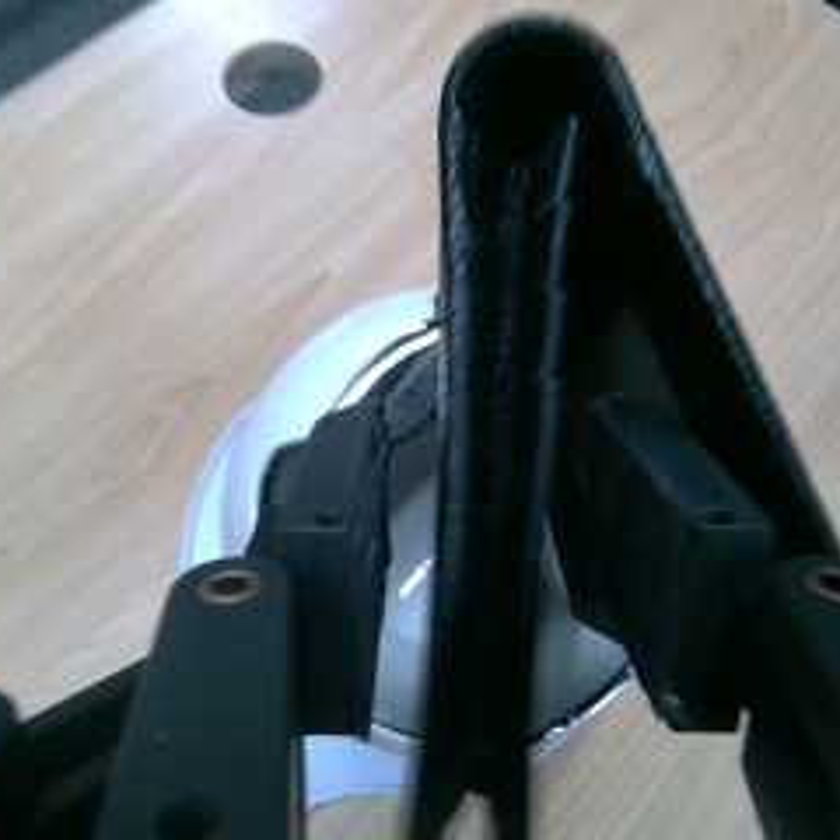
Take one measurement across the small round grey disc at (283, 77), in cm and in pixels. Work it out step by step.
Real span ≈ 4.9 cm
Endpoints: (222, 77), (320, 77)
Apparent span = 320 - 222 = 98 px
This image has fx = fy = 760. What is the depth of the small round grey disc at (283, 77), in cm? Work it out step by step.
Distance from the camera = focal length · real span / apparent span = 760 · 4.9 / 98 = 38.0 cm
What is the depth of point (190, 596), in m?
0.071
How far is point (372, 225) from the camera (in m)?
0.347
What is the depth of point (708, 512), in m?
0.075
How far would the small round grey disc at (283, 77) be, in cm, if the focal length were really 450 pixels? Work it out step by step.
Distance from the camera = focal length · real span / apparent span = 450 · 4.9 / 98 = 22.5 cm
